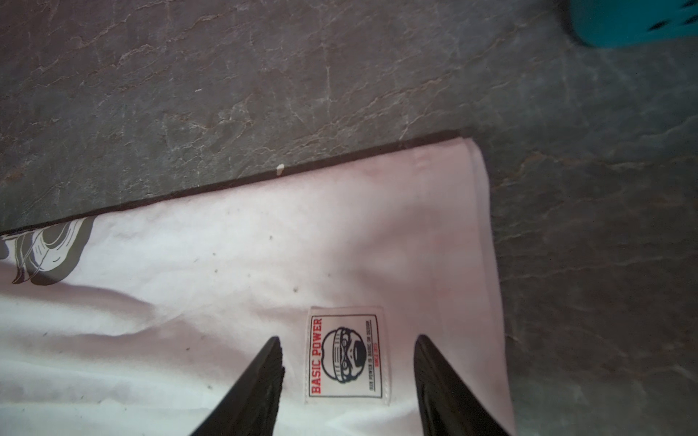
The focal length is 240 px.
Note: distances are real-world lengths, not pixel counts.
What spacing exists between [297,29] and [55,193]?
10.08 inches

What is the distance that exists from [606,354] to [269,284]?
164 mm

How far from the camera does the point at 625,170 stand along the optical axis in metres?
0.111

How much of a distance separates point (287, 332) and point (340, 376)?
0.115 feet

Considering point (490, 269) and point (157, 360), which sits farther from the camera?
point (157, 360)

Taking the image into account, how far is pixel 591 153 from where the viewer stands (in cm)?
11.5

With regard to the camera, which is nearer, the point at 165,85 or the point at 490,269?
the point at 490,269

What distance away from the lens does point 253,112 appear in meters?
0.172

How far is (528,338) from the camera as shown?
113mm

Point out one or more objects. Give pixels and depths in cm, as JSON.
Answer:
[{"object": "sewn label", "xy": [345, 354], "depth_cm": 12.4}]

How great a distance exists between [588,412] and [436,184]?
0.112 meters

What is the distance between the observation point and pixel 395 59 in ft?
0.487

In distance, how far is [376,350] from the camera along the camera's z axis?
0.123 m

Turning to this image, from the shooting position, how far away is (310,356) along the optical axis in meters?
0.128

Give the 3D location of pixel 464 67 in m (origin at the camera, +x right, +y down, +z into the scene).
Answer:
(0.067, -0.076, 0.136)

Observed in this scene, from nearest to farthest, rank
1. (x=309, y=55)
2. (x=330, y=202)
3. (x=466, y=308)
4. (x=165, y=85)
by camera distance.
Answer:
(x=466, y=308)
(x=330, y=202)
(x=309, y=55)
(x=165, y=85)

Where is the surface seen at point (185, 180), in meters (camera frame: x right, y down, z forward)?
(-0.118, -0.023, 0.181)

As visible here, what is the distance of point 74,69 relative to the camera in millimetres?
237
